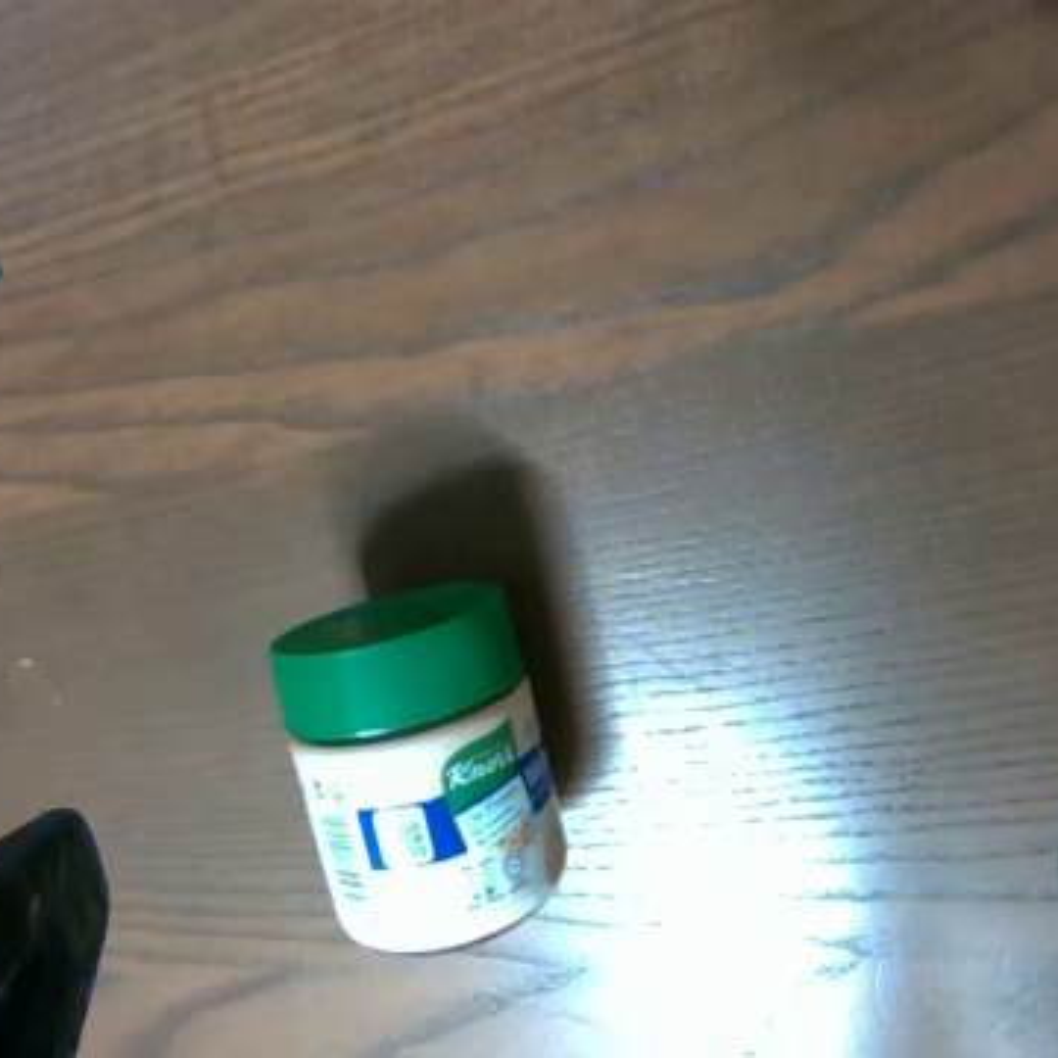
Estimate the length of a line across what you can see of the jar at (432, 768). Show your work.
True size ≈ 6.1 cm
Endpoints: (306, 800), (540, 742)
Apparent size = √((540 − 306)² + (800 − 742)²) = 241 px
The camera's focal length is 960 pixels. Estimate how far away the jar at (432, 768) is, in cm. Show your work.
Distance from the camera = focal length × true size ÷ apparent size = 960 × 6.1 ÷ 241 = 24.3 cm
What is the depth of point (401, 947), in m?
0.239
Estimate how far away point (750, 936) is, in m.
0.285
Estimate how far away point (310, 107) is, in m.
0.272
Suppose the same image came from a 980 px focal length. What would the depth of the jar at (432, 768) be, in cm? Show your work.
Distance from the camera = focal length × true size ÷ apparent size = 980 × 6.1 ÷ 241 = 24.8 cm
